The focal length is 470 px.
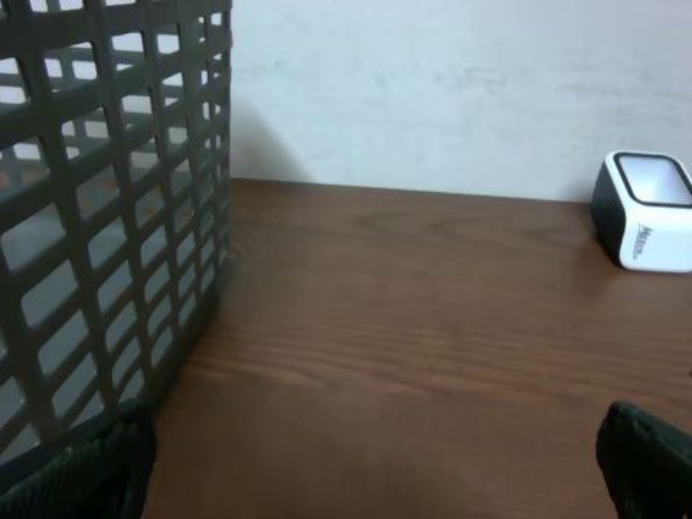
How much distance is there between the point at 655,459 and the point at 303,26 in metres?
0.532

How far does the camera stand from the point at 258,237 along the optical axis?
498 mm

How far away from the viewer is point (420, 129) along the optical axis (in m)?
0.556

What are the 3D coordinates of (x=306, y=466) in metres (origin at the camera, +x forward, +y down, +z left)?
(0.271, 0.119, 0.022)

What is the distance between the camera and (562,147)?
549 mm

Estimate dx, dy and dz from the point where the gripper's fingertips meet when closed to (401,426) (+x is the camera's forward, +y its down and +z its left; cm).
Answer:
(19.9, 7.1, -3.0)

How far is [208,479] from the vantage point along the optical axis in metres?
0.263

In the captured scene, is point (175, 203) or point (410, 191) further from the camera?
point (410, 191)

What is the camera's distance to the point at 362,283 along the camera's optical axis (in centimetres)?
42.9

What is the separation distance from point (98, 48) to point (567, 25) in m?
0.480

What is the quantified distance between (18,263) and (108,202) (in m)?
0.048

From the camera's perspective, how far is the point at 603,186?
484 millimetres

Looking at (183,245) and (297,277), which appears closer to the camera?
(183,245)

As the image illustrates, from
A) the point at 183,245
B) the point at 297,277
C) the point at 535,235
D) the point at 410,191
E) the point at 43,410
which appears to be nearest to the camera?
the point at 43,410

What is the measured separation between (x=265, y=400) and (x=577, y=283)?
1.007 ft

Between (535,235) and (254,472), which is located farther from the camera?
(535,235)

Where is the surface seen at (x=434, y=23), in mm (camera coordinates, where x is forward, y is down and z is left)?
(495, -252, -95)

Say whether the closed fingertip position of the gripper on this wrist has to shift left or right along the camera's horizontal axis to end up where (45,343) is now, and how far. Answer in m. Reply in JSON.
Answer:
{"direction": "left", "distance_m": 0.111}

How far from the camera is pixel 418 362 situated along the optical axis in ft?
1.122

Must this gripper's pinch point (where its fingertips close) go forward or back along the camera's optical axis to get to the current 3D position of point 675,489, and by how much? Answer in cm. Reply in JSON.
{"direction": "back", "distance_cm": 2.6}

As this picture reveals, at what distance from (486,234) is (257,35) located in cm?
33.5

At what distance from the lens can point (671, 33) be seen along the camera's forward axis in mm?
475

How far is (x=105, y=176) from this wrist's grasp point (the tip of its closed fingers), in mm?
168

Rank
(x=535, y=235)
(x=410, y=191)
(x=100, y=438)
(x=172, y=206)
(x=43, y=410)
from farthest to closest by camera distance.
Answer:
(x=410, y=191) → (x=535, y=235) → (x=172, y=206) → (x=43, y=410) → (x=100, y=438)

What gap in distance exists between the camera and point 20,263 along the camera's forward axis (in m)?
0.159

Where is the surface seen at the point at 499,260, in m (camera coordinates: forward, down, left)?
(0.465, 0.001, -0.155)

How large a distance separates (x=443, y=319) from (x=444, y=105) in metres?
0.277
